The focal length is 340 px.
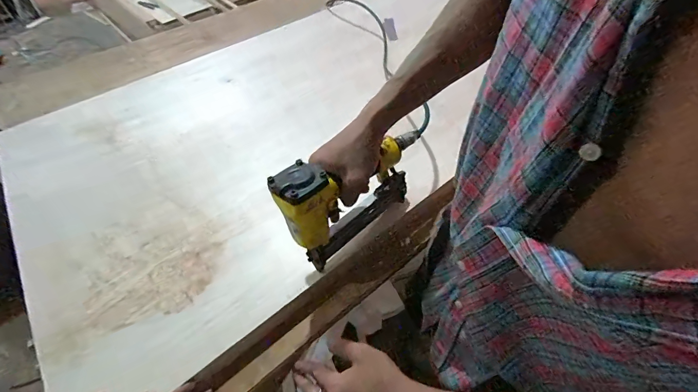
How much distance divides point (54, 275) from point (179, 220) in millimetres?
185

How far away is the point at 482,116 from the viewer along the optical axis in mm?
295

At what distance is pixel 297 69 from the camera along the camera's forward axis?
3.057ft

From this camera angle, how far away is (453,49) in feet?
1.317

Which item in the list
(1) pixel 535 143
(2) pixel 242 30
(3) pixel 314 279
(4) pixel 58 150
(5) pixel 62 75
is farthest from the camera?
(2) pixel 242 30

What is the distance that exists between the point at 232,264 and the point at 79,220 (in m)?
0.302

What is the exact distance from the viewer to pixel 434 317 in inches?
19.39

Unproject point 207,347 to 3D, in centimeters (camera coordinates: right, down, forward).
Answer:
(-18.5, 19.8, 44.6)

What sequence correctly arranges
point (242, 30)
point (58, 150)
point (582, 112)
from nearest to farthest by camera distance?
1. point (582, 112)
2. point (58, 150)
3. point (242, 30)

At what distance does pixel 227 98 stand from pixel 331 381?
0.690 m

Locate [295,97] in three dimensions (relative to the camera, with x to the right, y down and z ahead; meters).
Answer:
(-0.132, -0.245, 0.844)

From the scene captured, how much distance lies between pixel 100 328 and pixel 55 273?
127 mm

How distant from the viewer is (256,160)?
2.280ft

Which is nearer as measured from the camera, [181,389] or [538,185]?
[538,185]

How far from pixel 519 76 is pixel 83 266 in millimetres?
634

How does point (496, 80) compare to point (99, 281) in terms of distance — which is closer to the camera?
point (496, 80)

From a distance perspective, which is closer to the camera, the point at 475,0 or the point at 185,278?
the point at 475,0

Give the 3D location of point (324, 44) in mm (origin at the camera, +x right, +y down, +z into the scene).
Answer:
(-71, -439, 990)

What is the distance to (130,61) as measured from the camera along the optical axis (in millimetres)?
1087

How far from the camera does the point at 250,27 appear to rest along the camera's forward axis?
129.0cm

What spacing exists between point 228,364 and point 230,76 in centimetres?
72.5

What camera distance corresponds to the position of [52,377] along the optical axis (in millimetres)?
415

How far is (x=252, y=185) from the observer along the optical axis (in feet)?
2.114
